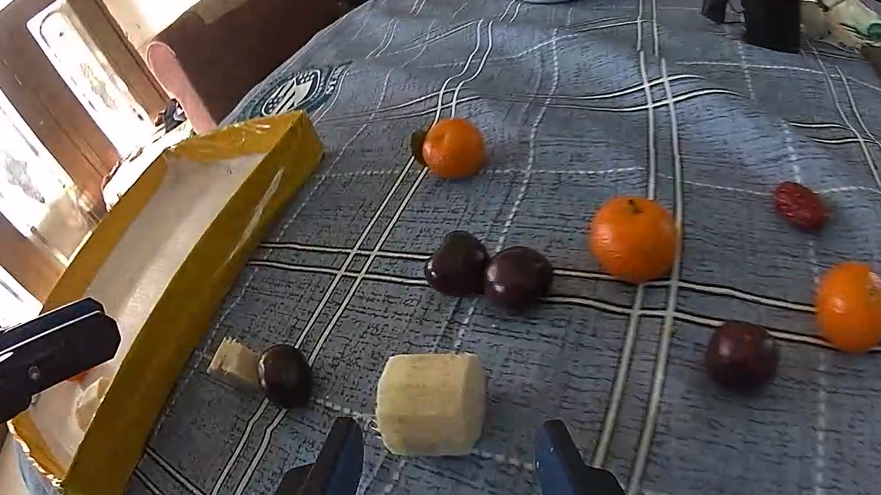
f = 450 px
The red date at x=801, y=206 sits 154 millimetres from the camera.
Seen from the camera, the bigger pale chunk at x=432, y=405 lies at a depth of 144 millimetres.
The bigger pale chunk at x=432, y=405 is roughly 38 millimetres across.
